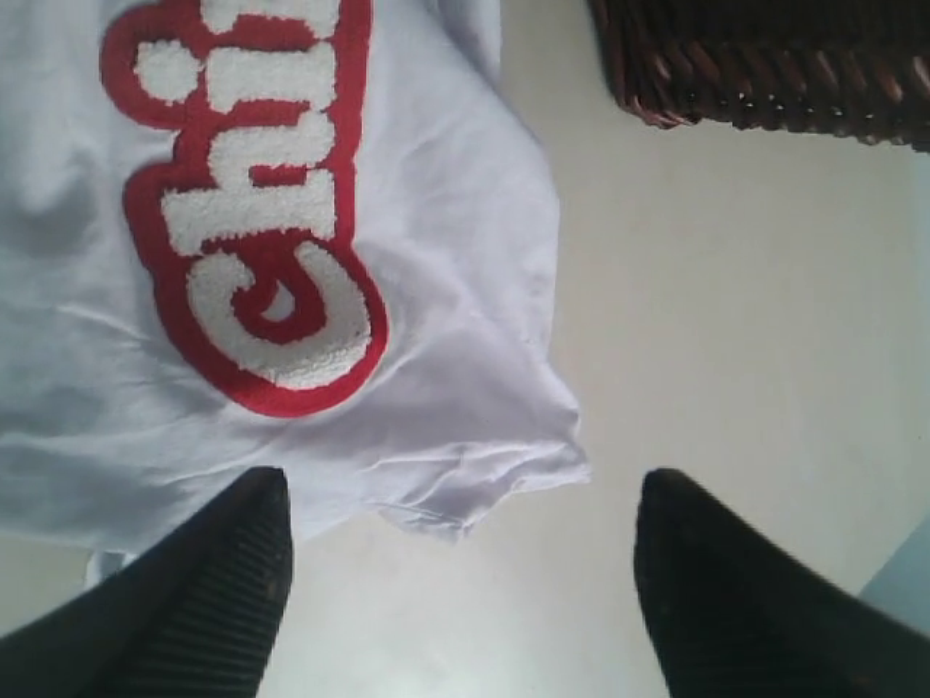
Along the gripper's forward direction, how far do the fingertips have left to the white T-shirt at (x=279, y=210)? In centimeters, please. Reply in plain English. Looks like 17.3 centimetres.
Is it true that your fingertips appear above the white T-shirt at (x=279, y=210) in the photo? No.
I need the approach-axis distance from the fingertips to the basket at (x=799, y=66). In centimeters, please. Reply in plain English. Close to 20.6 centimetres.
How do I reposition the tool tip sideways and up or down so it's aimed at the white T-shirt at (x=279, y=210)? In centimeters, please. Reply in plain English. Needs 7.0 centimetres left and 1.7 centimetres up to point at the white T-shirt at (x=279, y=210).
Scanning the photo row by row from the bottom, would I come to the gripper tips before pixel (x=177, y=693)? No.
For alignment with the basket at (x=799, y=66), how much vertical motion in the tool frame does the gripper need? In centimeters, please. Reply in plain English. Go 6.8 centimetres up.
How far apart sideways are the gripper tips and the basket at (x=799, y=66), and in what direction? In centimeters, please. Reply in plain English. 13.7 centimetres right, approximately.
